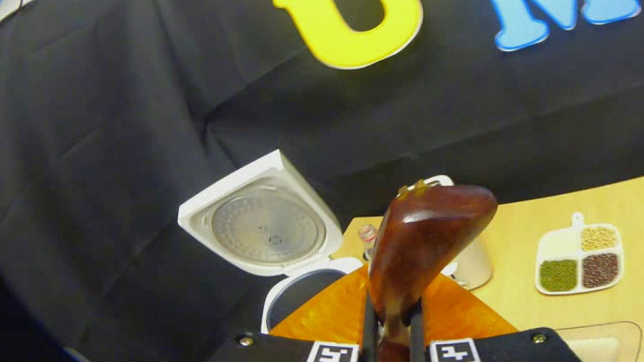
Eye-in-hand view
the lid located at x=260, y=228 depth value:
18.3 inches
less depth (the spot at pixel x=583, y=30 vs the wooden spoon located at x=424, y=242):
The wooden spoon located at x=424, y=242
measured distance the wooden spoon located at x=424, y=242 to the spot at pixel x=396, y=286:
1.1 inches
